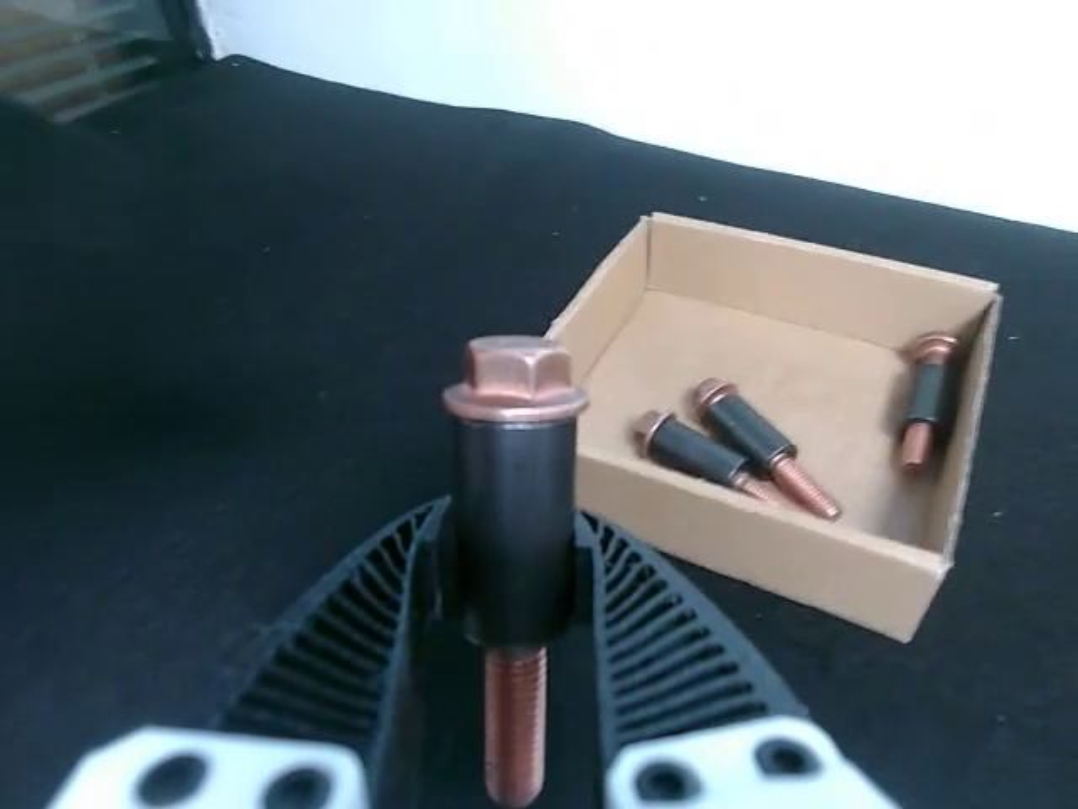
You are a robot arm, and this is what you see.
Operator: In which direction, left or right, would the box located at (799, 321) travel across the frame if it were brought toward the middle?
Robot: left
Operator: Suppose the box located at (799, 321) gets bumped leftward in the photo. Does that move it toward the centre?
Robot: yes
